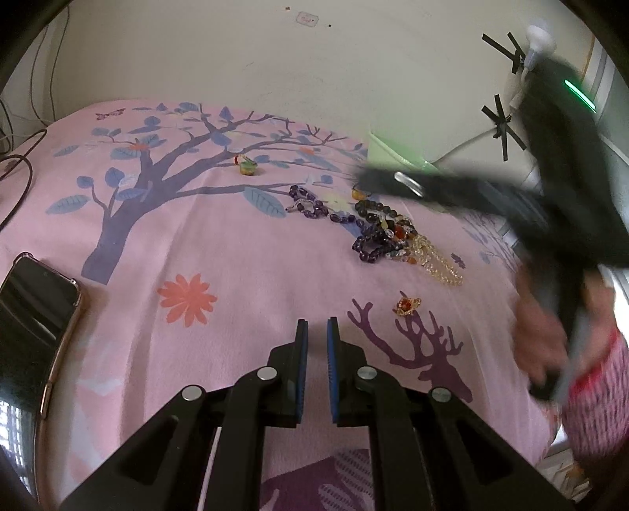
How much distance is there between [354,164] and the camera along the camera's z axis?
36.6 cm

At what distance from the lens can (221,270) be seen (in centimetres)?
13.7

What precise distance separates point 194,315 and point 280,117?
0.409 metres

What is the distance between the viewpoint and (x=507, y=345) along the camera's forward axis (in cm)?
20.4

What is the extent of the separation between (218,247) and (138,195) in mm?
88

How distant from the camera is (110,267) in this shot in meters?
0.104

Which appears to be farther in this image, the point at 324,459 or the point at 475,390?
the point at 475,390

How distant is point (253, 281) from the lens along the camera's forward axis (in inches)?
5.57

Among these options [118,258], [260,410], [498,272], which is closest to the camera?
[260,410]

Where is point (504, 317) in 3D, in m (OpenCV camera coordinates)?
(0.245, 0.064, 0.238)

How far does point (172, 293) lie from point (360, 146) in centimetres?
45.3

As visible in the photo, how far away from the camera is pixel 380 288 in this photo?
0.181m

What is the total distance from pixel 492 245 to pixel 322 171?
0.398 metres

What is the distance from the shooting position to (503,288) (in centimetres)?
29.4

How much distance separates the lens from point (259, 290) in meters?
0.139

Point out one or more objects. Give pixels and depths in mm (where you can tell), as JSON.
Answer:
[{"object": "pink bedspread", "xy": [236, 256], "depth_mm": 149}, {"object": "purple bead strand", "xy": [311, 204]}, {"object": "phone", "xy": [35, 299]}, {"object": "red stone", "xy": [408, 306], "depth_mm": 178}]

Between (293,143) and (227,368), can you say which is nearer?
(227,368)

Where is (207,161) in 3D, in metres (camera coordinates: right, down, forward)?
(-0.109, -0.108, 0.210)
